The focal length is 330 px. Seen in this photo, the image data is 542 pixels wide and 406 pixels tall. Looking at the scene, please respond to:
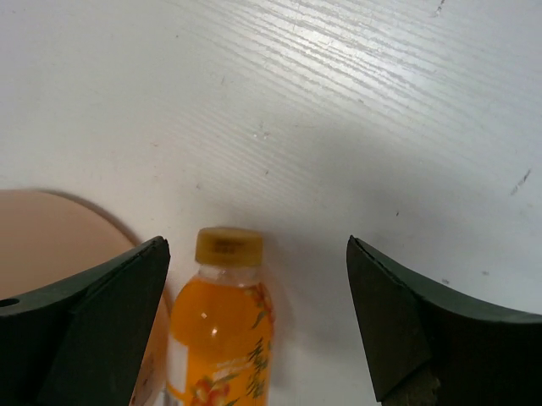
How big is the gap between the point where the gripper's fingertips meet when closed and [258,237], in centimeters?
5.6

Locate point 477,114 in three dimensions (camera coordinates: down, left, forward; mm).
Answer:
(-50, -109, 174)

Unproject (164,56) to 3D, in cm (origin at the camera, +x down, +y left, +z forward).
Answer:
(-9.4, 6.6, 20.3)

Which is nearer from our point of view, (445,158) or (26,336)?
(26,336)

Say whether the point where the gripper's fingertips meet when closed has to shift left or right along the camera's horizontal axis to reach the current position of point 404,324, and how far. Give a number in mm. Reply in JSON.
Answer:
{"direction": "right", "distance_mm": 42}

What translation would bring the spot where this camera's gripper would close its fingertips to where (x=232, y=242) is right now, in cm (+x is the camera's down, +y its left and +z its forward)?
(0.2, 1.5, 3.3)

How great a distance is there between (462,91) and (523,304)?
13.0 centimetres

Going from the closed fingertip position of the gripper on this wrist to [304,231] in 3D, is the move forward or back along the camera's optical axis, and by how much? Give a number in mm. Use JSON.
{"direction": "forward", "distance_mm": 63}

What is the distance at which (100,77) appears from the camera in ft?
0.709

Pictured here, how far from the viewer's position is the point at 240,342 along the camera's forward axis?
0.168 metres

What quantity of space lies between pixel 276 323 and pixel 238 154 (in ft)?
0.400

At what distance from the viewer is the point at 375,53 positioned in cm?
17.7

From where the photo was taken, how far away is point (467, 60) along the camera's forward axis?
0.553 feet

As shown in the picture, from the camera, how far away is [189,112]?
0.686ft

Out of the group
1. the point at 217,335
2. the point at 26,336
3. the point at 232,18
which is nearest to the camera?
the point at 26,336

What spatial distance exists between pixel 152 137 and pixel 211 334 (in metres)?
0.132

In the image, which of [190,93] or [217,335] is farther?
[190,93]

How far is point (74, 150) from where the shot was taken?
0.236m

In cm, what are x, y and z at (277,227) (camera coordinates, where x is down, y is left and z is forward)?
(1.2, -0.4, 21.6)

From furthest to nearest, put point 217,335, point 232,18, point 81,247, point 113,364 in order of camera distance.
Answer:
point 81,247, point 232,18, point 217,335, point 113,364

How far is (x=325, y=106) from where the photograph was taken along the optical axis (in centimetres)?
19.0

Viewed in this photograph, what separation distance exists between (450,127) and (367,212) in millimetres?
64

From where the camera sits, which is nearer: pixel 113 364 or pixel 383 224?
pixel 113 364

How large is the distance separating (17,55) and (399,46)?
24.8 centimetres

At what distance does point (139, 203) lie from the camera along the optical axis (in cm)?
23.5

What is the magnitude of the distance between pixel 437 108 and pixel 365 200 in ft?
0.206

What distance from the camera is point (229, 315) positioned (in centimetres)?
16.9
